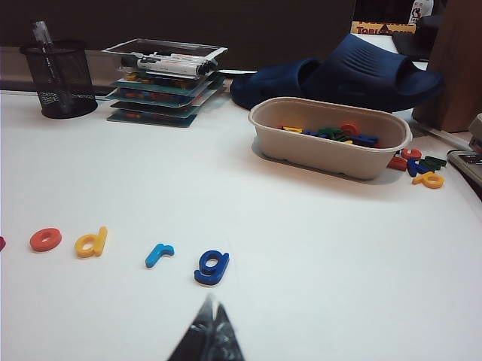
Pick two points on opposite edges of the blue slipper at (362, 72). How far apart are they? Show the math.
Physical size: about 26.6 cm
Endpoints: (259, 70), (440, 75)
Apparent size = sqrt((440 - 259)^2 + (75 - 70)^2) = 181 px
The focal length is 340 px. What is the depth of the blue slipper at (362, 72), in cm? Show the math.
Distance from the camera = focal length * physical size / apparent size = 340 * 26.6 / 181 = 50.0 cm
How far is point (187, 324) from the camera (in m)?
0.242
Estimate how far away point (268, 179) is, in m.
0.400
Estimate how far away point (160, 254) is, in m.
0.293
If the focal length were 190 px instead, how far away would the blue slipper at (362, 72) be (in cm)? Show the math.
Distance from the camera = focal length * physical size / apparent size = 190 * 26.6 / 181 = 27.9 cm
